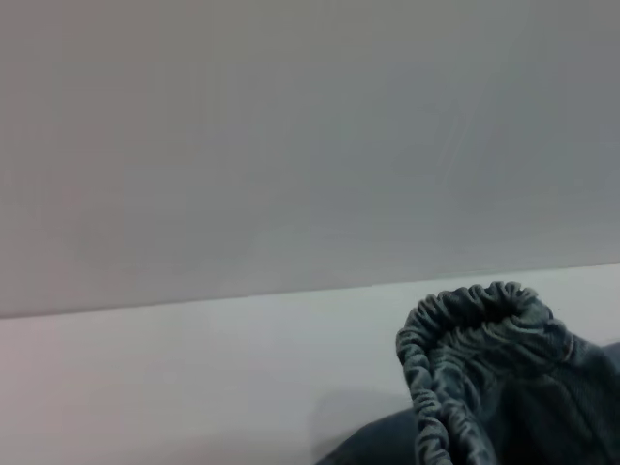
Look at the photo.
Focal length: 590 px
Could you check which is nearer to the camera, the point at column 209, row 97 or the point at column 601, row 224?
the point at column 209, row 97

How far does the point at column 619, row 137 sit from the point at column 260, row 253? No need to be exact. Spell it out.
twenty-six centimetres

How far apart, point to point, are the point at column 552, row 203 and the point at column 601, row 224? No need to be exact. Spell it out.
six centimetres

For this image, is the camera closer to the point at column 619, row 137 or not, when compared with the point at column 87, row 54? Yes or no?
no

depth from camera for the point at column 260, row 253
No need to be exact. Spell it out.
thirty-nine centimetres

